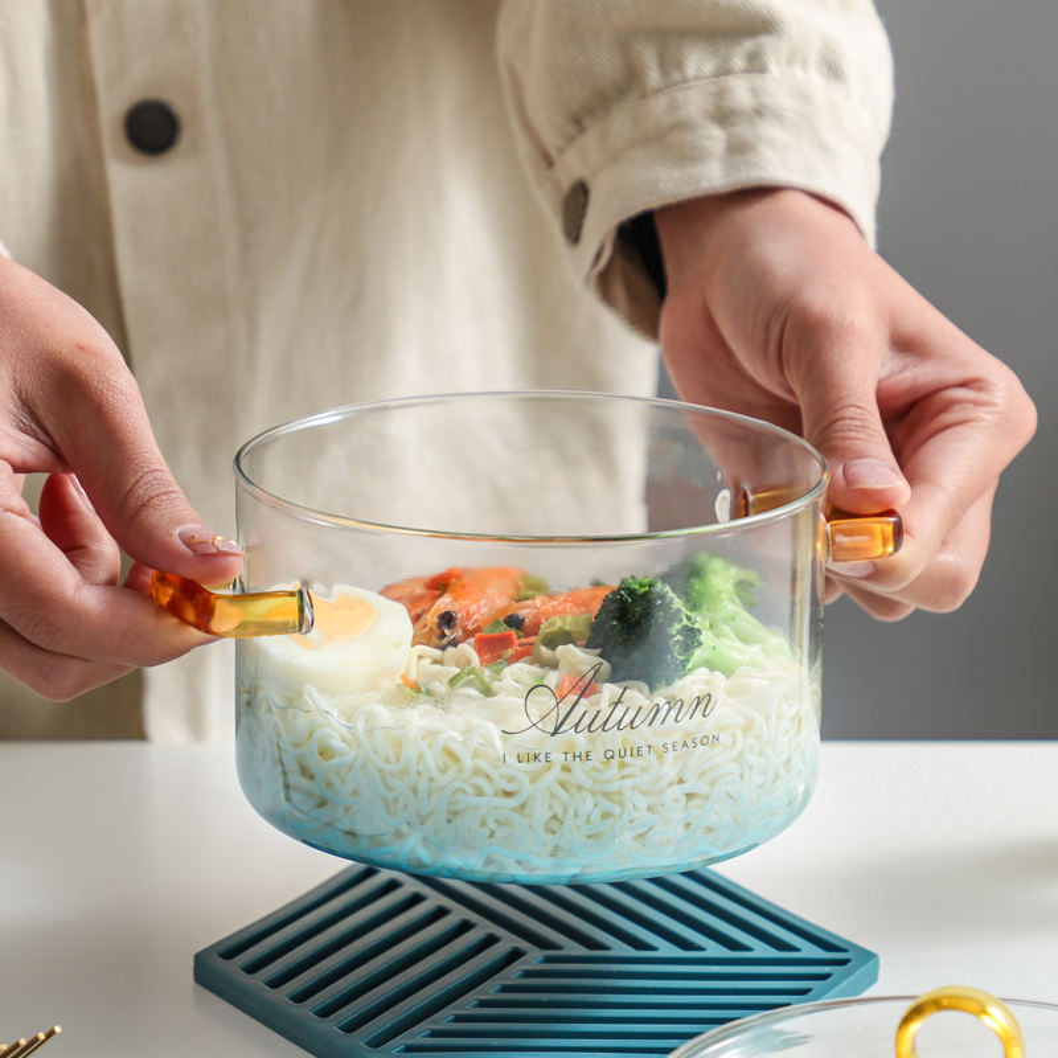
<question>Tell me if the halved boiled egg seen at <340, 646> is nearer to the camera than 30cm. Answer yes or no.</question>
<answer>no</answer>
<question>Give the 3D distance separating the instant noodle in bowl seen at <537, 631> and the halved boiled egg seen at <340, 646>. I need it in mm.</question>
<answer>around 57mm</answer>
